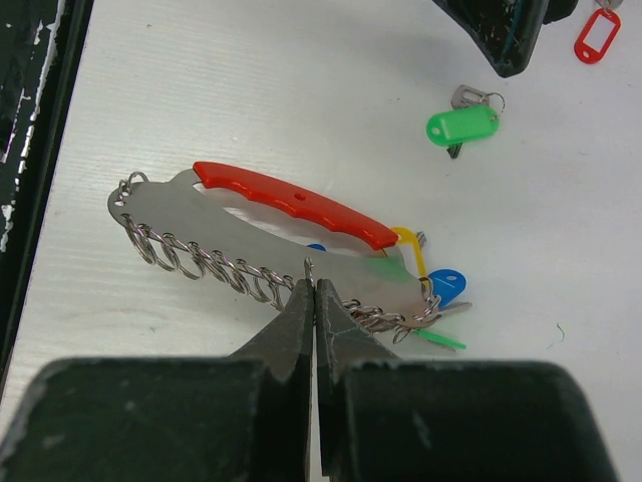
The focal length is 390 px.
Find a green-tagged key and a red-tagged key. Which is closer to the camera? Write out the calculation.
Green-tagged key: pixel (451, 128), depth ≈ 24.7 cm
Red-tagged key: pixel (598, 34), depth ≈ 28.4 cm
Depths: 24.7 < 28.4
Closer: green-tagged key
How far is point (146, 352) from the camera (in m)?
0.203
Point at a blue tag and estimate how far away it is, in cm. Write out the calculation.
Position in the image: (448, 281)
Edges: (441, 269), (454, 297)
Apparent span = sqrt((454 - 441)^2 + (297 - 269)^2) = 31 px
True span ≈ 1.8 cm
Depth = focal length * true span / apparent span = 390 * 1.8 / 31 = 22.6 cm
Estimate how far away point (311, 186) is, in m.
0.232
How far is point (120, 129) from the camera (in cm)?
22.0
